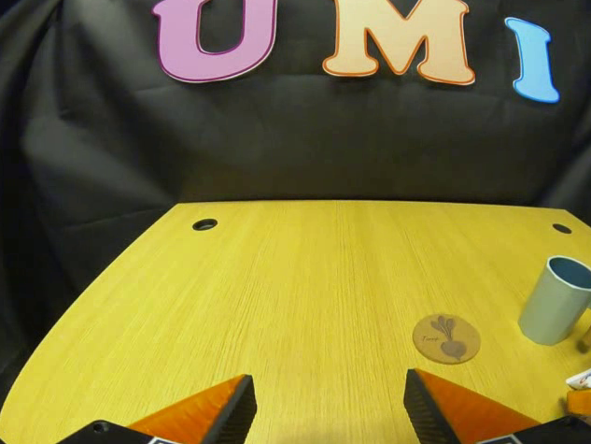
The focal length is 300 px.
(1) how far between the wooden desktop at (295, 283) and the coaster at (446, 338)
Report lengths in cm. Roughly is fine.
Solution: 21 centimeters
(2) Depth estimate for the coaster at (446, 338), please. Report lengths in cm. Roughly is fine.
Solution: 27 centimeters
(3) Distance of the wooden desktop at (295, 283) from the lens in cm? Roughly is fine.
Solution: 40 centimeters
(4) So how far away from us is the spot at (174, 149) in this picture in cm? Roughly is fine.
Solution: 62 centimeters
(5) Estimate the distance from the camera to the spot at (193, 418). Report lengths in cm. Roughly is fine.
Solution: 9 centimeters
(6) Checking: how far is the spot at (388, 289) from my camera right now in cm? Roughly is fine.
Solution: 37 centimeters
(7) The spot at (560, 198) is further than the spot at (580, 233) by how much in cm? Roughly is fine.
Solution: 13 centimeters
